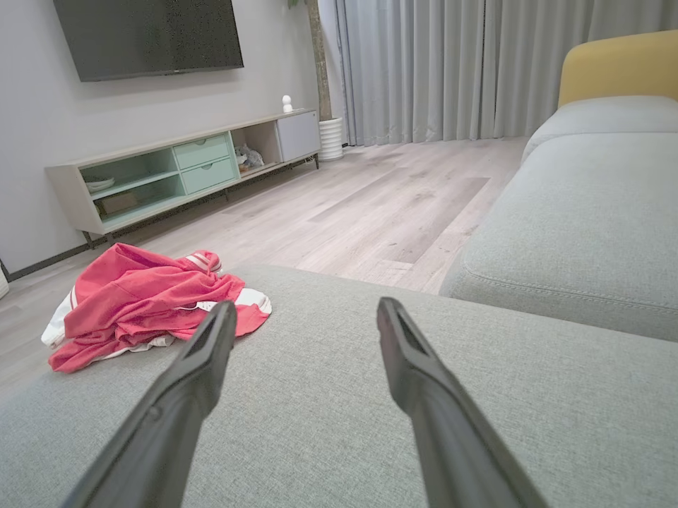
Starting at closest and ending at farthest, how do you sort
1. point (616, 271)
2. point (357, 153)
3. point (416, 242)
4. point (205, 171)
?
point (616, 271) < point (416, 242) < point (205, 171) < point (357, 153)

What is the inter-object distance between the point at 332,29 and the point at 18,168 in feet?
10.354

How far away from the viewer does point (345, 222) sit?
184.0 centimetres

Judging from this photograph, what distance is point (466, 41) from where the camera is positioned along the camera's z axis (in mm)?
3277

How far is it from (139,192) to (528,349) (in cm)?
234.9

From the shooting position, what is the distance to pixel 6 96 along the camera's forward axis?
157.0 cm

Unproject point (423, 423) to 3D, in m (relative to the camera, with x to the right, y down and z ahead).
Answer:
(0.018, 0.036, 0.074)

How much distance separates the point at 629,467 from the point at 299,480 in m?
0.208

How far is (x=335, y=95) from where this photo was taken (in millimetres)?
3860

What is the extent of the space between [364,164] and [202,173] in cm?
146.4

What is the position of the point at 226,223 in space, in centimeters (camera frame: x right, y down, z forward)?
(-69.5, -18.9, 211.6)

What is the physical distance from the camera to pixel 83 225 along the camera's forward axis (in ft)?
5.900

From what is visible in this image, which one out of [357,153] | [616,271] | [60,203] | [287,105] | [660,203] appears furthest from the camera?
[357,153]

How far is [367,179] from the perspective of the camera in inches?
104.36

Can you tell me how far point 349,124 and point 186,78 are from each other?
2085 millimetres

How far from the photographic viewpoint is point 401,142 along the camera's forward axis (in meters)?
3.911

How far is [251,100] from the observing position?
291.2cm

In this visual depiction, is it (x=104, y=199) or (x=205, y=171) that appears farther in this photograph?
(x=205, y=171)

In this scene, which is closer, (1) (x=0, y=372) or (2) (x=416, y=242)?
(1) (x=0, y=372)

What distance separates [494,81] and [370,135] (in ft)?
4.187

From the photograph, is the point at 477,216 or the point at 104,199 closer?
the point at 477,216

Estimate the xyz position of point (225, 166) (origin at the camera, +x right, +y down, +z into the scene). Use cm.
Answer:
(-77.2, -59.8, 236.3)

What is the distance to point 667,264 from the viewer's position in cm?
47.9
